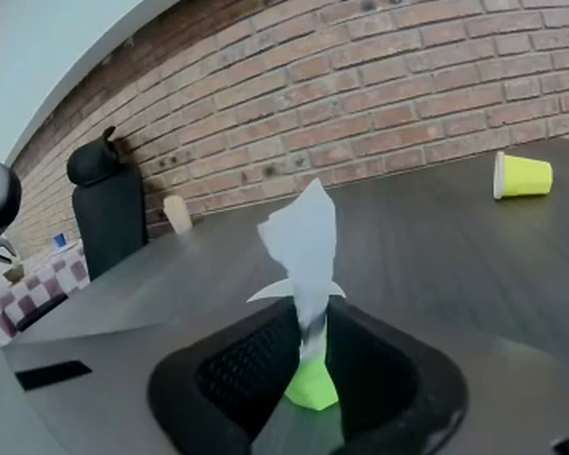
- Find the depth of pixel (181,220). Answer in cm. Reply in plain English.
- Roughly 64.7 cm from the viewpoint.
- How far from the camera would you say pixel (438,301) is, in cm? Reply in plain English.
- Around 18.6 cm.
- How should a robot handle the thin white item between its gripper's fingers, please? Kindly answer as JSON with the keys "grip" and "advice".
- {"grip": "gentle", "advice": "Hold it lightly and move slowly so that it doesn't tear or crumple."}
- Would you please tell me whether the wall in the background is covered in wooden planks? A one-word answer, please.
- No
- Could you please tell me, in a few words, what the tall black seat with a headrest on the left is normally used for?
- Sitting on
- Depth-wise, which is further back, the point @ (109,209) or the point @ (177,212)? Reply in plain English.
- The point @ (109,209) sits farther back.
